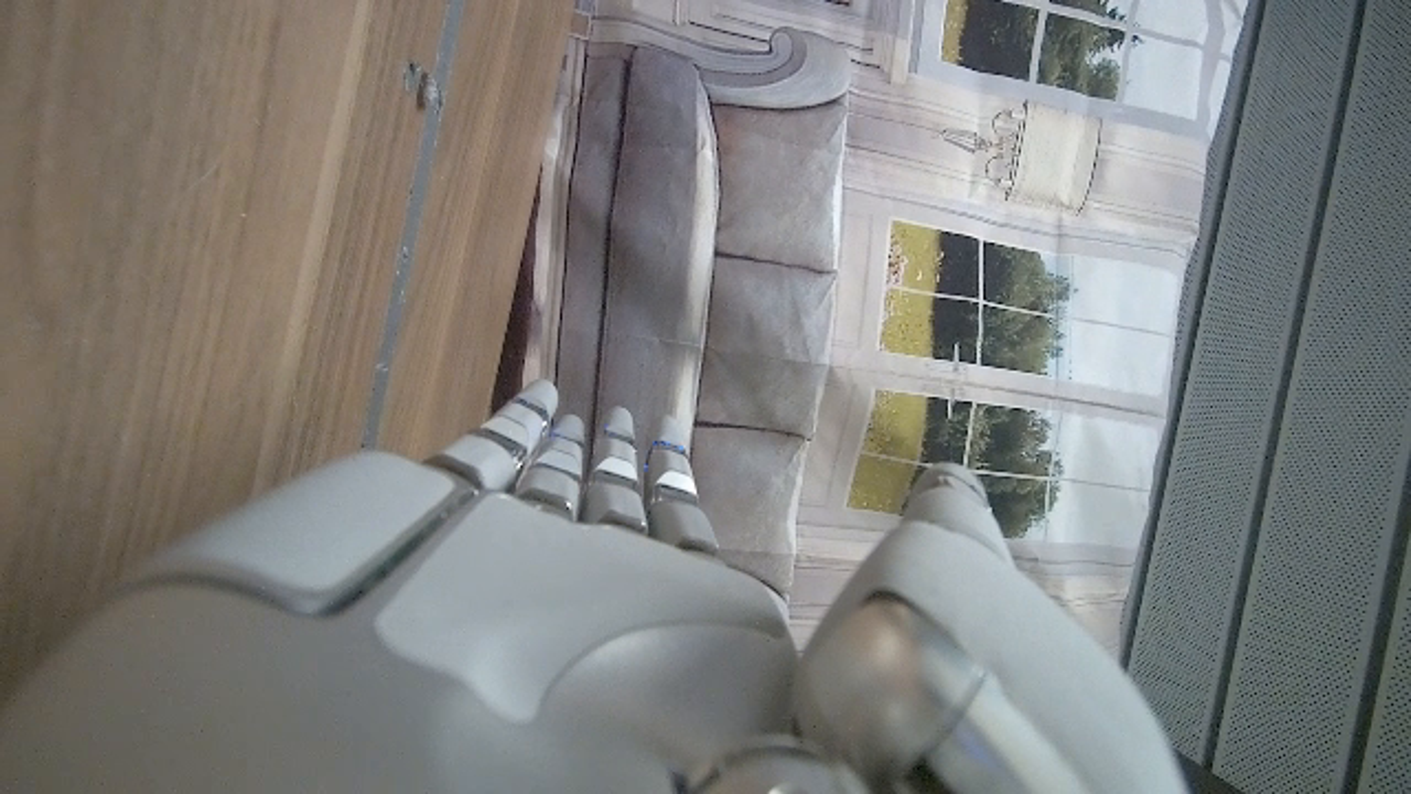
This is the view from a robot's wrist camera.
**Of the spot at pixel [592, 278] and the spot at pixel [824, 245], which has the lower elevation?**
the spot at pixel [592, 278]

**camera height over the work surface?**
0.142 metres

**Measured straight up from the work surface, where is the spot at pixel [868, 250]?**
0.392 metres

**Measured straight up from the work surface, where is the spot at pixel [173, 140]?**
0.000 metres

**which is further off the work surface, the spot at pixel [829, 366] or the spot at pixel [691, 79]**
the spot at pixel [829, 366]

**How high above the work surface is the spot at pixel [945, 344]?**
0.512 metres

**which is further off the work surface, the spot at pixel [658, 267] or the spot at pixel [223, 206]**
the spot at pixel [658, 267]

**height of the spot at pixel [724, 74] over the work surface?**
0.181 metres

